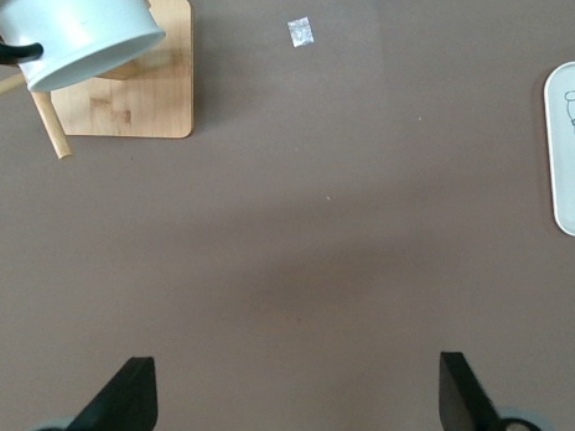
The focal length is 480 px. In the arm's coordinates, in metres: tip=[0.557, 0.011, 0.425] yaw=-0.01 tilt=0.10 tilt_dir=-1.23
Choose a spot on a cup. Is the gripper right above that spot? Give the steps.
Cup: at (63, 1)
Going straight down, the gripper lands at: (311, 172)
Gap right in the picture: about -0.132 m
Gap up in the picture: about 0.147 m
Picture right, in the arm's axes = (cos(yaw), sin(yaw)) = (cos(-0.01), sin(-0.01)) = (1.000, -0.010)
Picture up, in the arm's axes = (-sin(yaw), cos(yaw)) = (0.010, 1.000)
Move = gap right * picture right + gap up * picture up = -0.132 * (1.000, -0.010) + 0.147 * (0.010, 1.000) = (-0.131, 0.148) m
Goal = tip + move = (0.557, 0.011) + (-0.131, 0.148) = (0.426, 0.159) m
Distance to move = sqrt((-0.131)^2 + 0.148^2) = 0.198 m
Lined up (within 0.02 m)? 0.198 >= 0.02, so no
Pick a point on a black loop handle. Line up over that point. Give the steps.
Black loop handle: at (22, 55)
Going straight down, the gripper lands at: (311, 172)
Gap right in the picture: about -0.154 m
Gap up in the picture: about 0.117 m
Picture right, in the arm's axes = (cos(yaw), sin(yaw)) = (cos(-0.01), sin(-0.01)) = (1.000, -0.010)
Picture up, in the arm's axes = (-sin(yaw), cos(yaw)) = (0.010, 1.000)
Move = gap right * picture right + gap up * picture up = -0.154 * (1.000, -0.010) + 0.117 * (0.010, 1.000) = (-0.153, 0.119) m
Goal = tip + move = (0.557, 0.011) + (-0.153, 0.119) = (0.404, 0.130) m
Distance to move = sqrt((-0.153)^2 + 0.119^2) = 0.194 m
Already lined up (within 0.02 m)? 0.194 >= 0.02, so no
